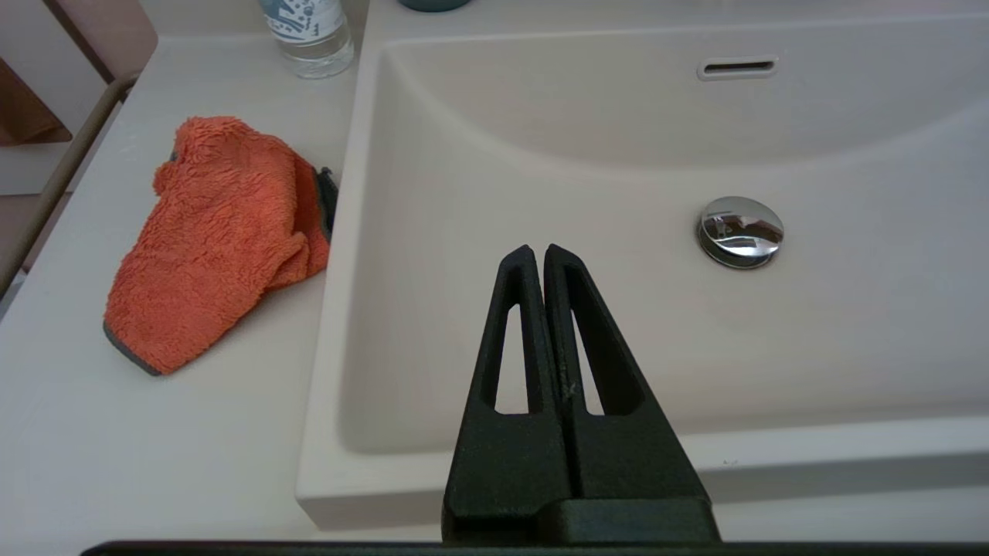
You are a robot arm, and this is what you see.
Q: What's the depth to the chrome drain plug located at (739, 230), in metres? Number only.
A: 0.418
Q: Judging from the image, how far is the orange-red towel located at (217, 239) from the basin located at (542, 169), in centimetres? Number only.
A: 27.7
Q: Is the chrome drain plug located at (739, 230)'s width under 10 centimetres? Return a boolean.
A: true
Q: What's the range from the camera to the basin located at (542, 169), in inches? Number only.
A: 18.2
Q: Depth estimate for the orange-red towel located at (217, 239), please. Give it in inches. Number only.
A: 11.6
